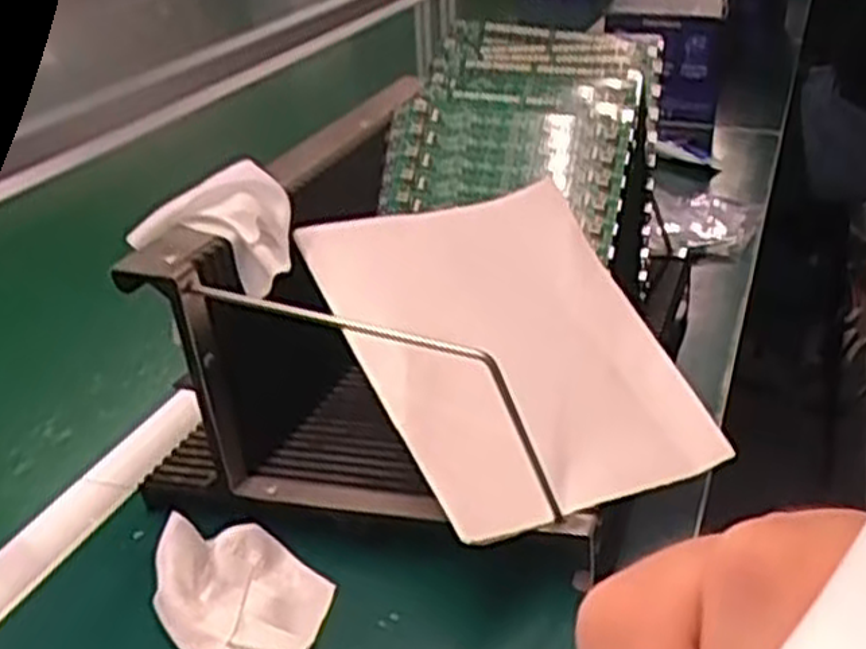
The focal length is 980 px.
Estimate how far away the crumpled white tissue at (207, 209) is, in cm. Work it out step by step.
Edges: (125, 236), (289, 236)
Physical size ≈ 9.5 cm
Apparent size = 289 − 125 = 164 px
Distance from the camera = focal length × physical size / apparent size = 980 × 9.5 / 164 = 56.8 cm
